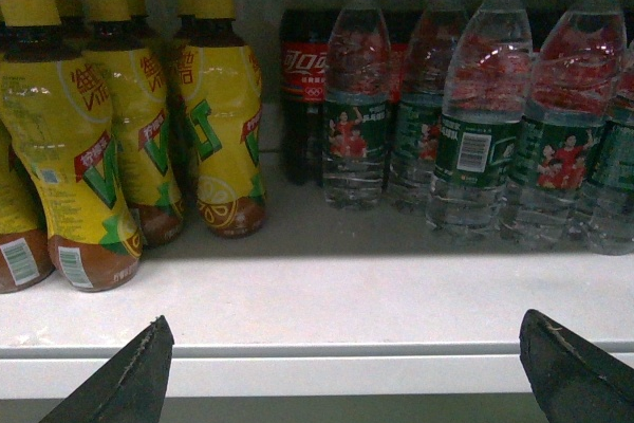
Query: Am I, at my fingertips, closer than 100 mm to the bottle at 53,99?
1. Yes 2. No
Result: 2.
